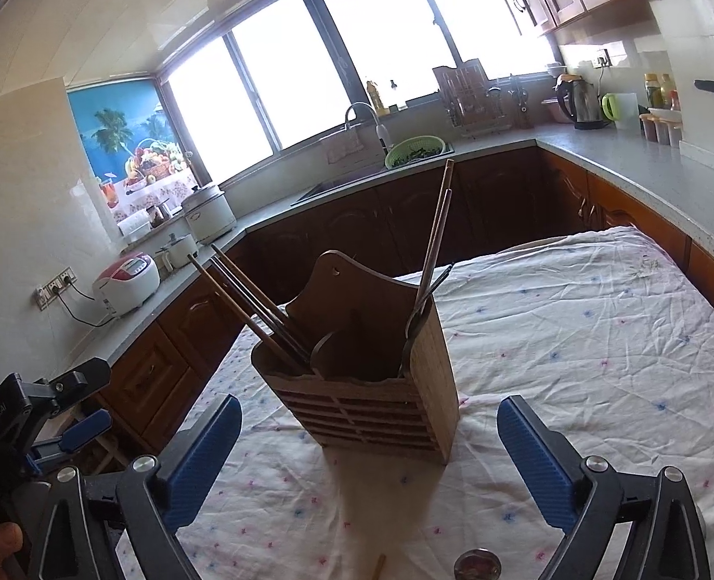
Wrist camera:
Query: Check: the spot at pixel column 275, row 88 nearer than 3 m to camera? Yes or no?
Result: yes
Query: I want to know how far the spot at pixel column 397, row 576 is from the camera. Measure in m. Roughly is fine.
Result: It's 0.17 m away.
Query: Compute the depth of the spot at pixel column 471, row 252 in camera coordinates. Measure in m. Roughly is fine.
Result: Somewhere near 1.38 m.
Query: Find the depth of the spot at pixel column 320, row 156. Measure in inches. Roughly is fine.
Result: The spot at pixel column 320, row 156 sits about 74 in away.
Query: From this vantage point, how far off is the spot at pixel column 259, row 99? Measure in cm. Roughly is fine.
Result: Approximately 191 cm.
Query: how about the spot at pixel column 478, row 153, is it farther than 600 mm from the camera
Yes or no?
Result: yes
